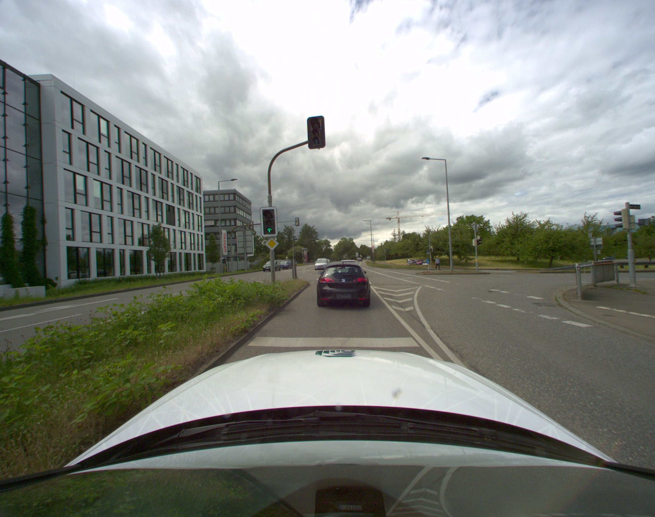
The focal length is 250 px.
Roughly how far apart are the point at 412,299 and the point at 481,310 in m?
2.41

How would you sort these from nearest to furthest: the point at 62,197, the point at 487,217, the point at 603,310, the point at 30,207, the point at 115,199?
the point at 603,310, the point at 30,207, the point at 62,197, the point at 115,199, the point at 487,217

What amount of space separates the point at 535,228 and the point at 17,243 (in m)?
60.1

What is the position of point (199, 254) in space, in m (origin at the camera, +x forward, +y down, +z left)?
(44.81, -0.43, 24.29)

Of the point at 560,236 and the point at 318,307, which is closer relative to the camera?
the point at 318,307

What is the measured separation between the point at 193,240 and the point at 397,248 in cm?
4999

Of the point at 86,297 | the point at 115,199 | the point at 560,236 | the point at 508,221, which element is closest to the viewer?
the point at 86,297

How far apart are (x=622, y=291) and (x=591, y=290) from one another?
2.60 ft

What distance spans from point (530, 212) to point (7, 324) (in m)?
51.5

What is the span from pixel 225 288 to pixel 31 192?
28.4 m

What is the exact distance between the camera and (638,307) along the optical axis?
21.2 feet

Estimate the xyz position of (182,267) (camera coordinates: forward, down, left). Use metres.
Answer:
(39.12, 1.74, 23.95)

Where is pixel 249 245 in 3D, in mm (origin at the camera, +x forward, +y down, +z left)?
(33785, -1538, 11463)

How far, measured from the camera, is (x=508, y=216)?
3884 cm

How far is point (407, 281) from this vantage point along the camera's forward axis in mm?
15593

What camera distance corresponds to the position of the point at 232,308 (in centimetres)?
580

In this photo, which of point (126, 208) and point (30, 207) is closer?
point (30, 207)

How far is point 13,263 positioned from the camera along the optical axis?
62.5 ft

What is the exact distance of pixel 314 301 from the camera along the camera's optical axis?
886 cm

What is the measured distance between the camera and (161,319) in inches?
186

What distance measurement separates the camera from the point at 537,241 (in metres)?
32.9

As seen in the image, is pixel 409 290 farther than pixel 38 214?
No

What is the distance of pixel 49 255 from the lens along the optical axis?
70.9 ft
